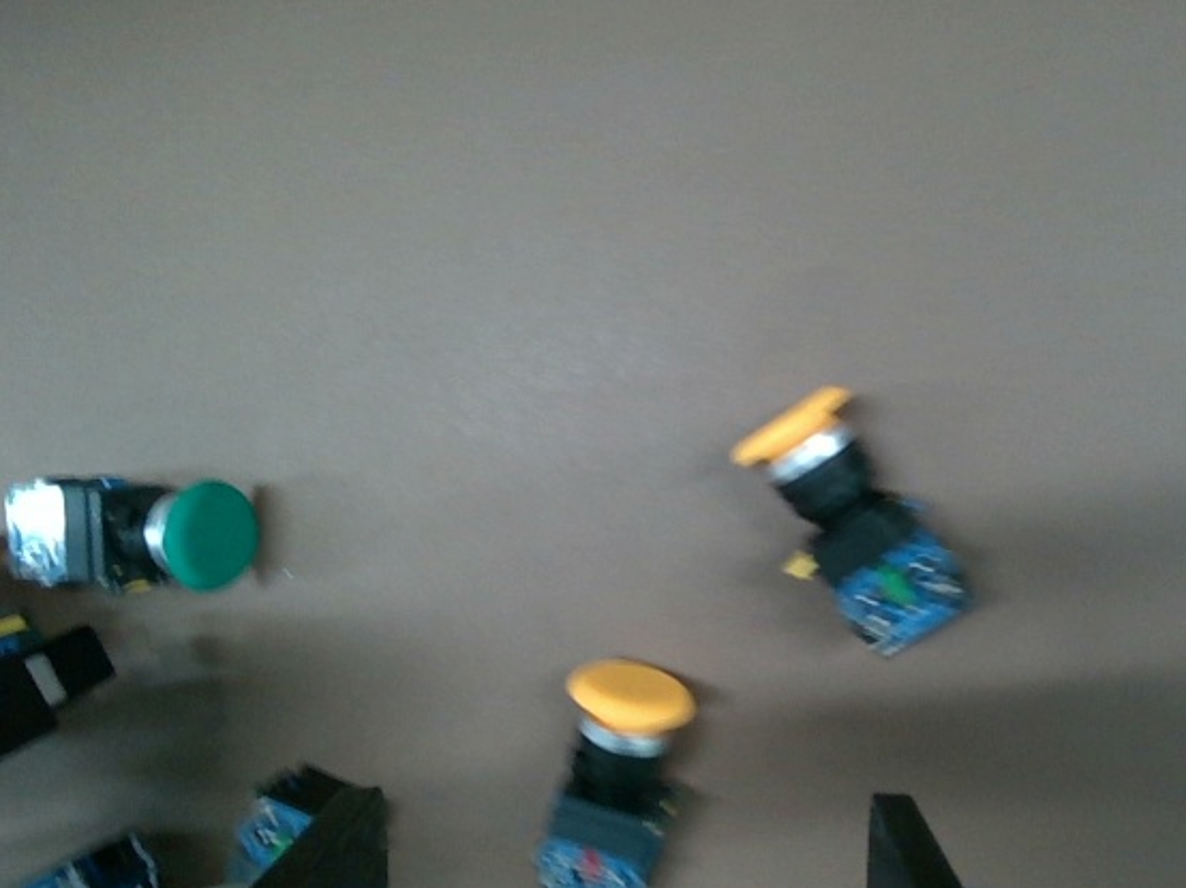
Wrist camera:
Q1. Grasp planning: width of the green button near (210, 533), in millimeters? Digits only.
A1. 32

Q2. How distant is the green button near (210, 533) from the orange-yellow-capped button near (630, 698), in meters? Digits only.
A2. 0.158

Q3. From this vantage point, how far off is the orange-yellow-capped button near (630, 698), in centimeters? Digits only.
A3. 26.2

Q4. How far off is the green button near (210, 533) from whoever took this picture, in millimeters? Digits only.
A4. 285

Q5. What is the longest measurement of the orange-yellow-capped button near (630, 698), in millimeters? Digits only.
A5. 38

